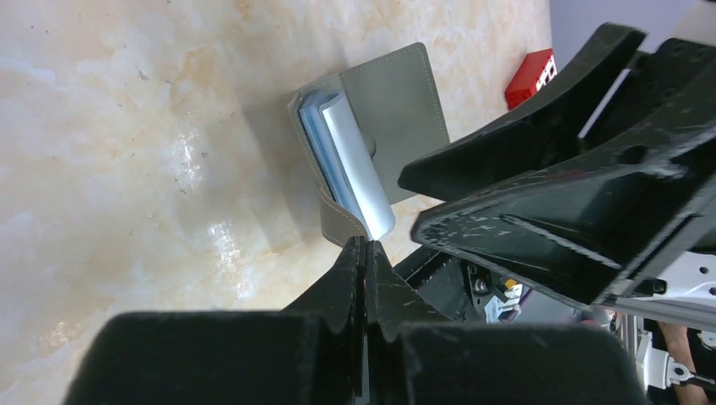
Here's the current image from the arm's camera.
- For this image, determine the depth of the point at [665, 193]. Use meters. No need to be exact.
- Its depth is about 0.13 meters.
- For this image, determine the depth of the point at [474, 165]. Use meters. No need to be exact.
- Its depth is about 0.18 meters.
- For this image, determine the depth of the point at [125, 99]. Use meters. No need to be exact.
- Its depth is about 0.17 meters.
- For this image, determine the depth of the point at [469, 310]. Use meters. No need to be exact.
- Its depth is about 0.41 meters.
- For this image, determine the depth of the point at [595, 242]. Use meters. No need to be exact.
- Its depth is about 0.14 meters.
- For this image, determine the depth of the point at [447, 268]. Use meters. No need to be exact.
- Its depth is about 0.37 meters.
